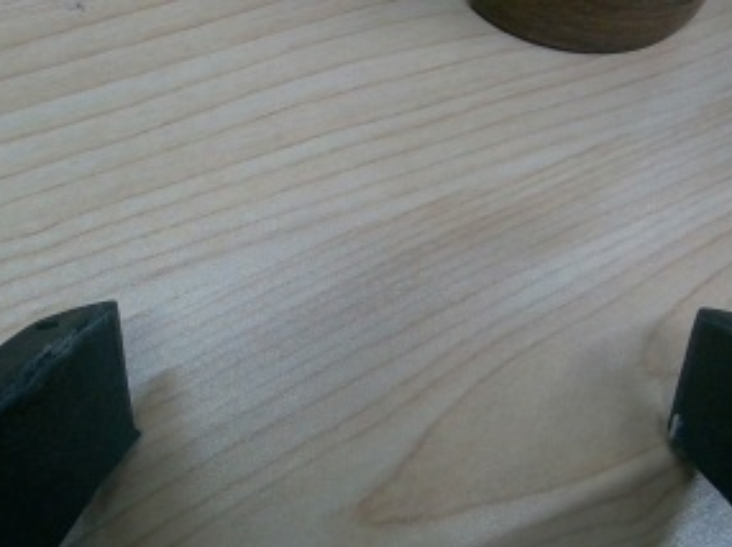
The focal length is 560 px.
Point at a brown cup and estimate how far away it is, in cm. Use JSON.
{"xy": [587, 26], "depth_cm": 12.7}
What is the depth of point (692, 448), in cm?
8.8
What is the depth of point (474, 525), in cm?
8.8
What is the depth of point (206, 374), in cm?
9.8
